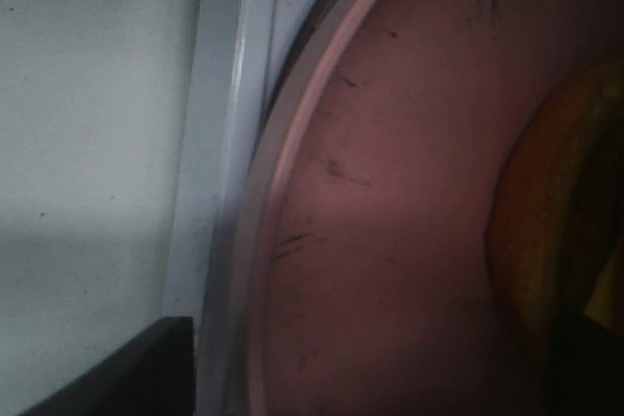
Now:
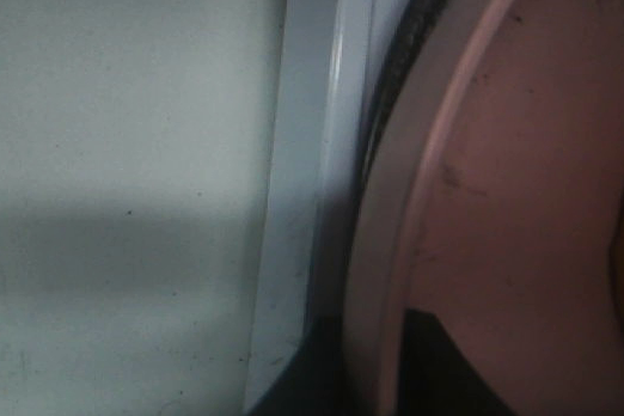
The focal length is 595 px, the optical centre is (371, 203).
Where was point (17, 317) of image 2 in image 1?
out of view
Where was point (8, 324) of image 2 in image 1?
out of view
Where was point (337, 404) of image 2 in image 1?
on the gripper
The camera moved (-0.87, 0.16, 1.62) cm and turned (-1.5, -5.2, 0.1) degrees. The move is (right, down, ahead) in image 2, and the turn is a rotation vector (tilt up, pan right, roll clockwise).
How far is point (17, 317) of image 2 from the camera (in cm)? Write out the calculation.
In image 1: out of view, so can't triangulate
Depth by eye ~ 14.2 cm
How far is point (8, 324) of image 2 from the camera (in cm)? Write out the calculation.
In image 1: out of view, so can't triangulate
Depth by eye ~ 14.2 cm
